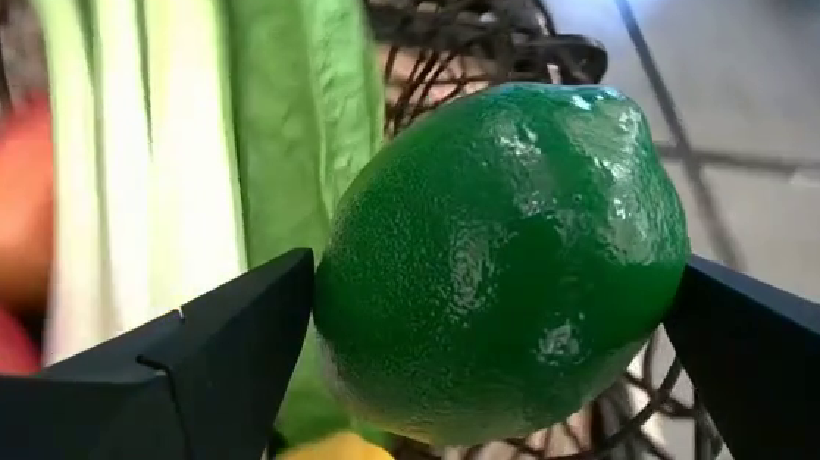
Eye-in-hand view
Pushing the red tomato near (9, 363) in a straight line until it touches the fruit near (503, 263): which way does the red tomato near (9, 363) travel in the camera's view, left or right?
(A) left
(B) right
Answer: B
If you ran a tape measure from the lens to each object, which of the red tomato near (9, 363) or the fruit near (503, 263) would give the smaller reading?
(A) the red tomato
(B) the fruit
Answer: B
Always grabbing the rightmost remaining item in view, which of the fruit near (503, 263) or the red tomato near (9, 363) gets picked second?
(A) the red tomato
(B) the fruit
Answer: A
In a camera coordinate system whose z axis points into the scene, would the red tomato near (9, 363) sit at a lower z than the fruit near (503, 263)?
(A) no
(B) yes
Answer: A
